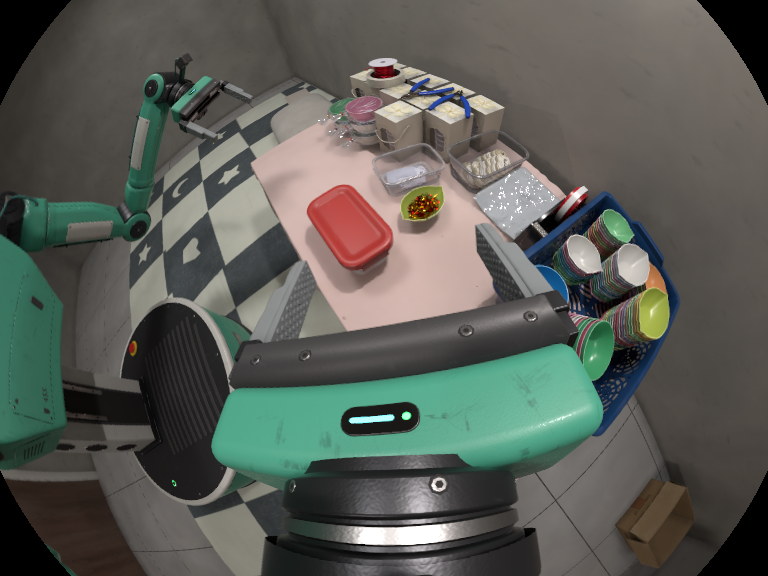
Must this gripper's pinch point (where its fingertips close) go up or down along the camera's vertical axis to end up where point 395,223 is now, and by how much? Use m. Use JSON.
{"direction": "up", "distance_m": 0.101}

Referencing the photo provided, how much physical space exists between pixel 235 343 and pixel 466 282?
0.529 metres

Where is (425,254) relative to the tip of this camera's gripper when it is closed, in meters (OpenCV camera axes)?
(0.069, -0.038, 0.284)

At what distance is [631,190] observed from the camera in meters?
0.320

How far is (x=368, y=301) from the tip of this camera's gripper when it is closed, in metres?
0.270

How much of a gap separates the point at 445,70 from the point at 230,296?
1.036 m

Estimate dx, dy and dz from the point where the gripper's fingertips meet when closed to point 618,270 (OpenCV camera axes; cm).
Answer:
(34.8, -0.5, 10.8)

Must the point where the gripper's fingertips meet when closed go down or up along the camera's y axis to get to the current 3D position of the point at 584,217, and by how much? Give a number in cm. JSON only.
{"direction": "up", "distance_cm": 10.9}

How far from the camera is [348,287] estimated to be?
44.1cm

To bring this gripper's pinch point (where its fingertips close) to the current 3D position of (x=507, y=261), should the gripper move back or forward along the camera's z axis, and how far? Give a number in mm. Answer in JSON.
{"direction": "back", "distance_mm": 51}

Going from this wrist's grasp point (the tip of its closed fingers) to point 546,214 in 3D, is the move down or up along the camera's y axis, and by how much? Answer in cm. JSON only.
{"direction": "up", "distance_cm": 11.0}

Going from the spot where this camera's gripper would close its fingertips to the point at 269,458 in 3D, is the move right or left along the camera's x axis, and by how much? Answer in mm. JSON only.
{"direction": "left", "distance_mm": 34}

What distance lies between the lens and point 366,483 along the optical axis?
0.119 feet

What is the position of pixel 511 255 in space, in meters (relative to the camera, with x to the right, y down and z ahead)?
(0.062, -0.016, 0.114)

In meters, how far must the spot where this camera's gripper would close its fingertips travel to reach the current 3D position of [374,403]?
0.116

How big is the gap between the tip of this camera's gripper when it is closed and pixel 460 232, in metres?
0.333

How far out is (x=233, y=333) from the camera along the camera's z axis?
56.2 centimetres

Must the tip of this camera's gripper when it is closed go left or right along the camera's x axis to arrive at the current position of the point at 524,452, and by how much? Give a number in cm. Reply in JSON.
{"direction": "right", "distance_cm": 2.5}

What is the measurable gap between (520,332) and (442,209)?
452 millimetres

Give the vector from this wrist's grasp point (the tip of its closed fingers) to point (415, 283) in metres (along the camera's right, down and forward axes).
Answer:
(0.048, 0.014, 0.266)
